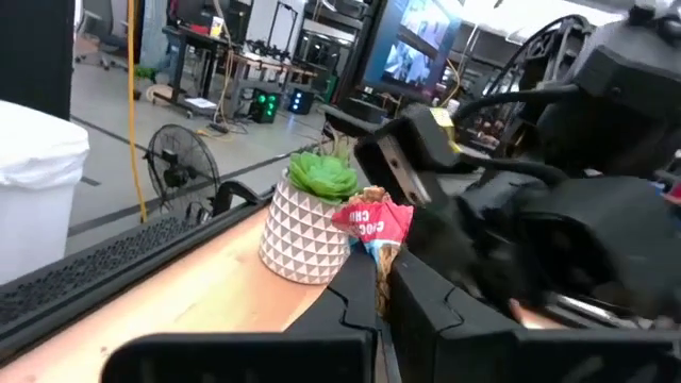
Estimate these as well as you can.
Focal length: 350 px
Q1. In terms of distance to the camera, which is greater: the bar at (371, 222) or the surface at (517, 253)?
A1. the surface at (517, 253)

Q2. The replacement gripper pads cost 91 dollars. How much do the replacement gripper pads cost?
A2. 91 dollars

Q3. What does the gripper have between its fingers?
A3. It is holding a snack bar in a torn red and blue wrapper.

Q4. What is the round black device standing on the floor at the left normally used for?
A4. Blowing air to cool a space

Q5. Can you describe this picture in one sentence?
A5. A robot gripper works above a light wooden table with a small green plant in a patterned pot, while a fan, desks and a screen fill the workshop behind it.

